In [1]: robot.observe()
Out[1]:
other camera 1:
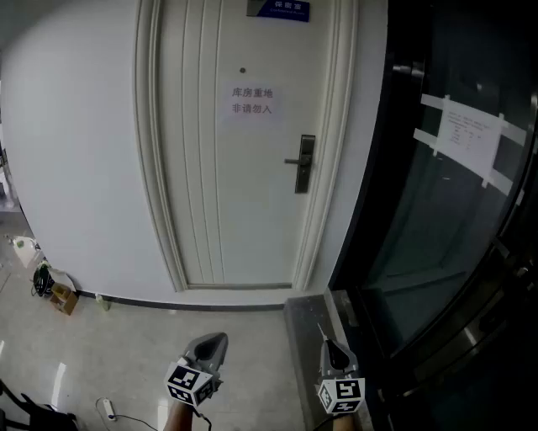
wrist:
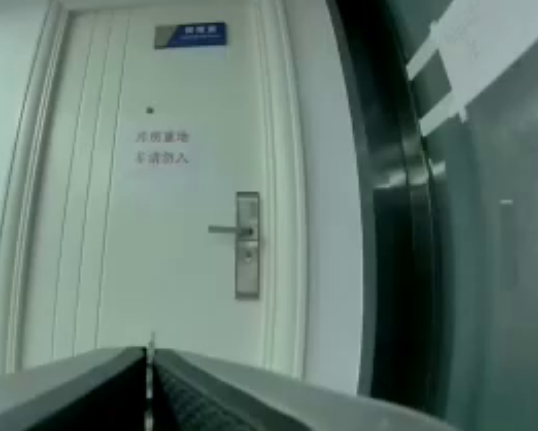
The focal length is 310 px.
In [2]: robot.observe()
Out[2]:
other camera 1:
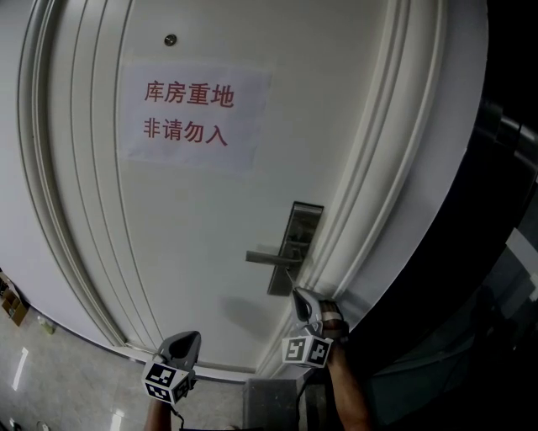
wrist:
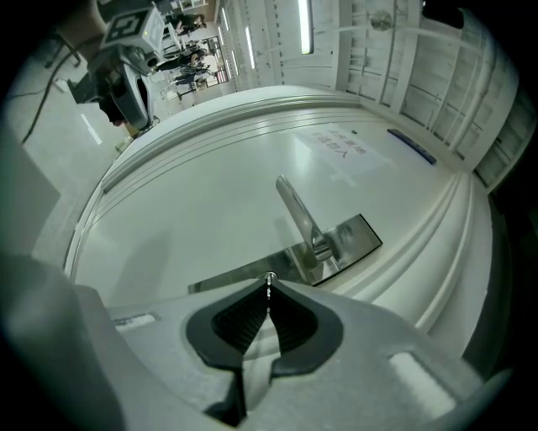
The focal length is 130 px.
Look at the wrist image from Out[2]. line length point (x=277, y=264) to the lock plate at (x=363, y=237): 15 cm
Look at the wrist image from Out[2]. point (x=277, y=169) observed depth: 31 cm
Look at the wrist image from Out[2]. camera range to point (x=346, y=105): 68 cm
